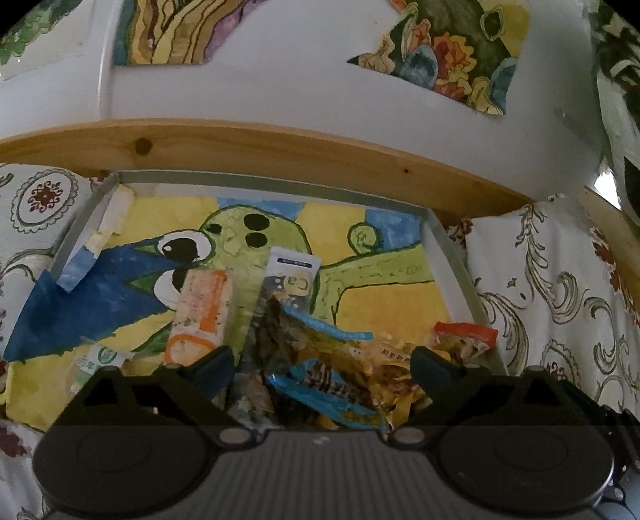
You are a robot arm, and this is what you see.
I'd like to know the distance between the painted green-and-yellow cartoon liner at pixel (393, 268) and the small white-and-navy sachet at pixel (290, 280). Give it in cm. 11 cm.
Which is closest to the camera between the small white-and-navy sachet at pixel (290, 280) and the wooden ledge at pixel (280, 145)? The small white-and-navy sachet.
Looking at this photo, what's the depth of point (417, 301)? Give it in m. 0.27 m.
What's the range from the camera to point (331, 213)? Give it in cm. 30 cm.
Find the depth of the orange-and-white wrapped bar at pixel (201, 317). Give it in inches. 7 in.
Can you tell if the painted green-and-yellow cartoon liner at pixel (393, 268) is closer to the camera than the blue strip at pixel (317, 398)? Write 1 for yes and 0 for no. 0
